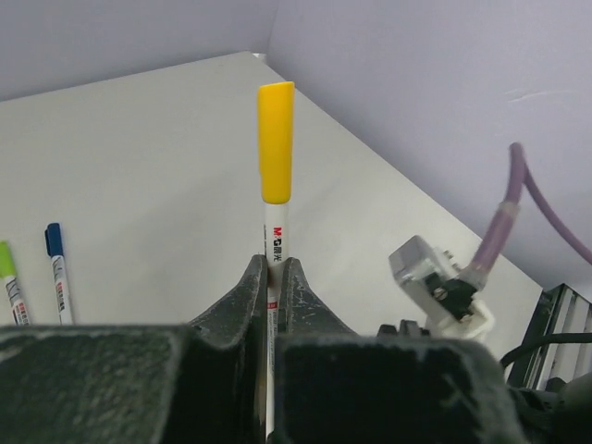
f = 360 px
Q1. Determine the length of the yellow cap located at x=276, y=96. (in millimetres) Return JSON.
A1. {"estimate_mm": 42}

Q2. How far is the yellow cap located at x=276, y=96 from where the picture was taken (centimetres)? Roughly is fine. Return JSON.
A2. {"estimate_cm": 12}

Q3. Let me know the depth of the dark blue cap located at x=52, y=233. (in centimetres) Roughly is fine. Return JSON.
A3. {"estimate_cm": 37}

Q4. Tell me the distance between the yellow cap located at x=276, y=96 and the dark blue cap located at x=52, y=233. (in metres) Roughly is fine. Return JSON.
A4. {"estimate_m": 0.36}

